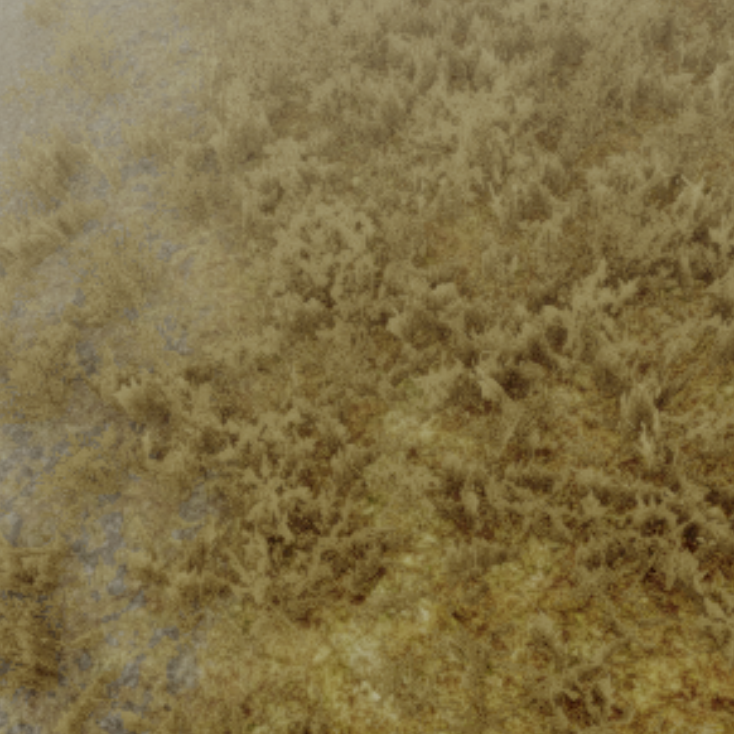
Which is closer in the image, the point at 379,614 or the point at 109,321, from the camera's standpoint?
the point at 379,614

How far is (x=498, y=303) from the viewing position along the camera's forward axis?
207 inches

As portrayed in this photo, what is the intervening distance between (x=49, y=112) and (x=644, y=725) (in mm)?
6714

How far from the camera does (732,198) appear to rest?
531 centimetres

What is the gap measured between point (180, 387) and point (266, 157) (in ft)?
8.12

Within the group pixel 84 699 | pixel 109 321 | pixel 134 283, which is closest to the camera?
pixel 84 699

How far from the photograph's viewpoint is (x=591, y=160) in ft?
19.4

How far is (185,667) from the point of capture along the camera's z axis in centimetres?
434

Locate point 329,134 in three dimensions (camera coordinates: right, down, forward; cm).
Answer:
(-34, -171, 628)

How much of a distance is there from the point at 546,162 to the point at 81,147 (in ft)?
12.0

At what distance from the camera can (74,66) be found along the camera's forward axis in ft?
24.8

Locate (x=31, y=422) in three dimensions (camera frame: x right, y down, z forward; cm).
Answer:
(-227, 38, 514)

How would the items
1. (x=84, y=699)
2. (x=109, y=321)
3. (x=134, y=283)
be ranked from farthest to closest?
(x=109, y=321), (x=134, y=283), (x=84, y=699)

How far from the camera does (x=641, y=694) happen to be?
4.04 metres

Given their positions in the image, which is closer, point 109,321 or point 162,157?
point 109,321

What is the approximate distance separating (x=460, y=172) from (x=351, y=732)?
3521 millimetres

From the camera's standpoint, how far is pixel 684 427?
187 inches

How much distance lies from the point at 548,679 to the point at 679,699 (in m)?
0.70

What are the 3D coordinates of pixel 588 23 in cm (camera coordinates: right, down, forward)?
(139, -223, 591)

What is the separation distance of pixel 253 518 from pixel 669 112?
13.0 feet

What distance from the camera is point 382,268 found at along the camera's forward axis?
5.46 m

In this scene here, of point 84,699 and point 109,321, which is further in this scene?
point 109,321

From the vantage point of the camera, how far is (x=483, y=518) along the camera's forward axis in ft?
14.3
